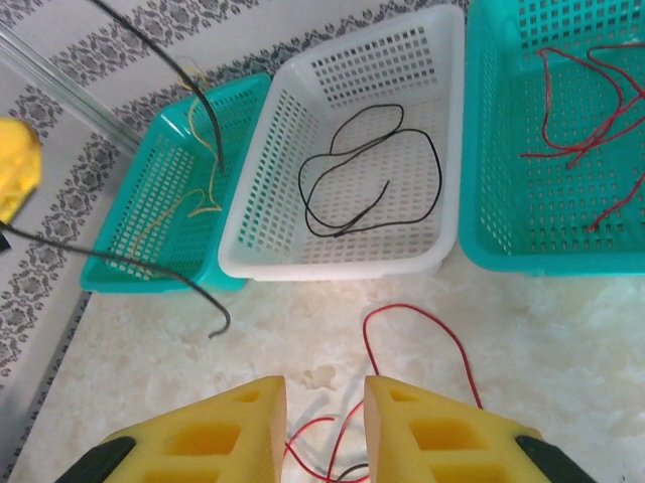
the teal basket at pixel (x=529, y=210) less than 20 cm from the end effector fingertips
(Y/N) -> N.
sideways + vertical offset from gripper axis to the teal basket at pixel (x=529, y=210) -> Right by 21.4 cm, down by 7.2 cm.
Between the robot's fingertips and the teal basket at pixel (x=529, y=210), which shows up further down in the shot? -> The robot's fingertips.
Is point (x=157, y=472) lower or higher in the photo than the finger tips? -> Lower.
